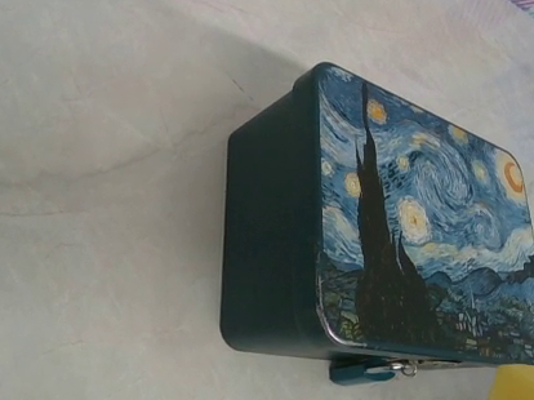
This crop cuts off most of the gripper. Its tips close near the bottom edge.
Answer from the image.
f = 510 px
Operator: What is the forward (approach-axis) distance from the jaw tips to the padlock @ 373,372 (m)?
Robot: Along where the gripper points, the separation between its tips and the padlock @ 373,372 is 0.125 m.
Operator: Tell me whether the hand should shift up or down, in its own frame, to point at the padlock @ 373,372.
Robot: For pointing at the padlock @ 373,372, the required vertical shift in the gripper's frame is down.
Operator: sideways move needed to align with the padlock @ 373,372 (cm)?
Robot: The lateral offset of the padlock @ 373,372 from the gripper fingertips is 7.3 cm to the right.
